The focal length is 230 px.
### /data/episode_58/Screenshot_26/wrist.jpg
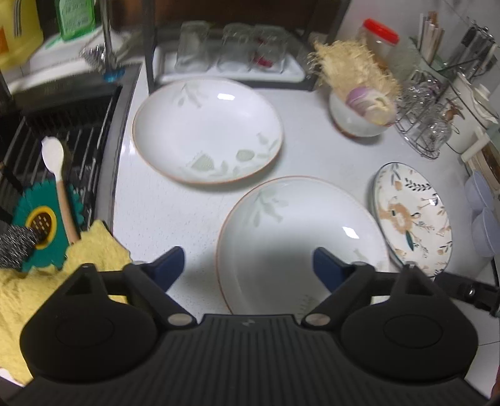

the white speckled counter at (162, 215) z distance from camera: 23.7 cm.
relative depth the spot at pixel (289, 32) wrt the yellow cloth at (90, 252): 15.0 cm.
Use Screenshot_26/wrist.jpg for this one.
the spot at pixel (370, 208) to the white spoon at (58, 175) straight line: 47.5 cm.
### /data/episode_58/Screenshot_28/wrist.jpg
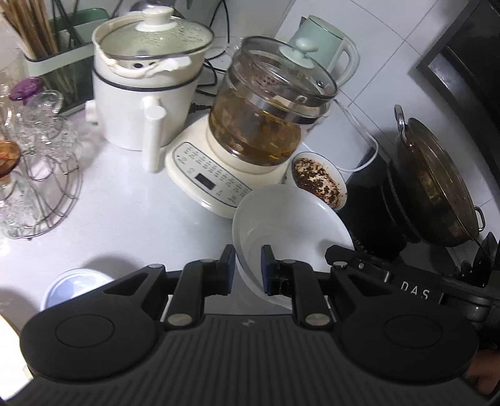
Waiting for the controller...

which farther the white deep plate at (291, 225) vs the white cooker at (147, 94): The white cooker.
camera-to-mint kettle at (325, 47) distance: 49.0 cm.
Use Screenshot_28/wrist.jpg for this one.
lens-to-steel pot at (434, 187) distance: 33.5 cm.
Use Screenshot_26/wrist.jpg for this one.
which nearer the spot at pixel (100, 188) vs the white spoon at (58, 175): The spot at pixel (100, 188).
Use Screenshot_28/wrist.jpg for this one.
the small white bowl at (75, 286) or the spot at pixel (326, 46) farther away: The spot at pixel (326, 46).
